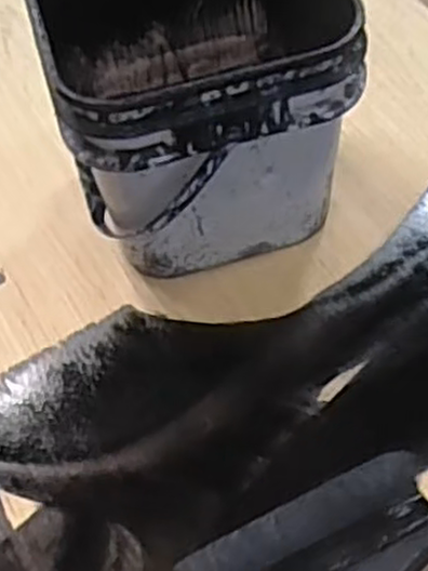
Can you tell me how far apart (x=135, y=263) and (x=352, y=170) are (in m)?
0.205

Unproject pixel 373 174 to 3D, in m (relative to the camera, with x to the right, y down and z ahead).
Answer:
(0.137, -0.094, 0.698)

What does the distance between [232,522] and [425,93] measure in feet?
1.404

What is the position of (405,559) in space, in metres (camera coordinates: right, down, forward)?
(0.120, 0.171, 0.491)

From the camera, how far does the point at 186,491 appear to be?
562 millimetres

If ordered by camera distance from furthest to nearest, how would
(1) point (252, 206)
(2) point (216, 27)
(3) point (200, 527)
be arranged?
(2) point (216, 27) > (1) point (252, 206) > (3) point (200, 527)

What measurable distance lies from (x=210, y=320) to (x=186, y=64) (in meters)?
0.230

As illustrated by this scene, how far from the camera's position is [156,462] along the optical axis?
57.8 cm

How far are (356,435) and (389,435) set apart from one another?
24 mm

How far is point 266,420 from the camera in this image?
0.588 metres

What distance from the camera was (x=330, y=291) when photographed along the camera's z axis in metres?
0.641

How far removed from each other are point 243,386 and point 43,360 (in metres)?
0.154

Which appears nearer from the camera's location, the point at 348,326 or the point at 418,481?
the point at 418,481

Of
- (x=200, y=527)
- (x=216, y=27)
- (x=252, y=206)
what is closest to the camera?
(x=200, y=527)

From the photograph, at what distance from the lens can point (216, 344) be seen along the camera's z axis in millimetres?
625

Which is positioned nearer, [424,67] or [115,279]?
[115,279]

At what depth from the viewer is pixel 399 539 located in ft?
1.661

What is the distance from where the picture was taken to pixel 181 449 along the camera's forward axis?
582mm

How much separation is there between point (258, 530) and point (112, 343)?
187 millimetres

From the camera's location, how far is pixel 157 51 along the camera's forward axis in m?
0.698

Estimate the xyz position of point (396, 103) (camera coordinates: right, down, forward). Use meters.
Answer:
(0.164, -0.163, 0.739)

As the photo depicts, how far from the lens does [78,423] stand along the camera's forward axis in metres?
0.597
